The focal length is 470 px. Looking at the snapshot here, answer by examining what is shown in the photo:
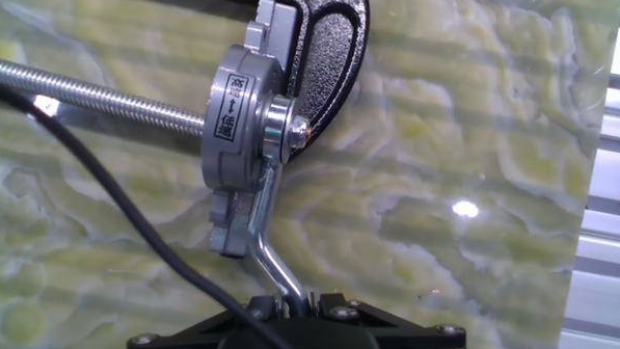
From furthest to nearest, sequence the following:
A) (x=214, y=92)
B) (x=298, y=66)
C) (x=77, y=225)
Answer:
(x=77, y=225), (x=298, y=66), (x=214, y=92)

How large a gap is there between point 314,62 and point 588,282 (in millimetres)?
222

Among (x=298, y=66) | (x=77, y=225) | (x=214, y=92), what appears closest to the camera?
(x=214, y=92)

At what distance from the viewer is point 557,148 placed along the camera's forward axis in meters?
0.302

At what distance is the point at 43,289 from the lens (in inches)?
11.78

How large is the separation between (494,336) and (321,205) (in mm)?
137

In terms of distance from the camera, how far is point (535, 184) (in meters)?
0.301

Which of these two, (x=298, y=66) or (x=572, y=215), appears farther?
(x=572, y=215)

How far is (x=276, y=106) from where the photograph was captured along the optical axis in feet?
0.749

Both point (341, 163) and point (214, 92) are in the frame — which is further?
point (341, 163)

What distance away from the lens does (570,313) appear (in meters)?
0.302

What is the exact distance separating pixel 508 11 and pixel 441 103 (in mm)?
72

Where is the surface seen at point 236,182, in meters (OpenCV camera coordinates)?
(-0.037, 0.004, 0.233)

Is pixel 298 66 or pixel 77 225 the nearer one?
pixel 298 66

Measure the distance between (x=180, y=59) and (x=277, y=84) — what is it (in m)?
0.090

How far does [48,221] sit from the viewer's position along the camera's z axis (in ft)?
0.983

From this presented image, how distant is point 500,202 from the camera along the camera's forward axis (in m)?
0.301

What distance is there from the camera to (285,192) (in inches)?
11.85

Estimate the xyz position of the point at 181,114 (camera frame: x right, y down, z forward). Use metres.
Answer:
(-0.078, -0.036, 0.283)

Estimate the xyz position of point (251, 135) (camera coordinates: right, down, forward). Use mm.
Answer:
(-27, -18, 217)

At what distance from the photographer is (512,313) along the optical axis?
300mm

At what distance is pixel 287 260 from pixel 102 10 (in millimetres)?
199

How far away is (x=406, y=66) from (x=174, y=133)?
0.155 m
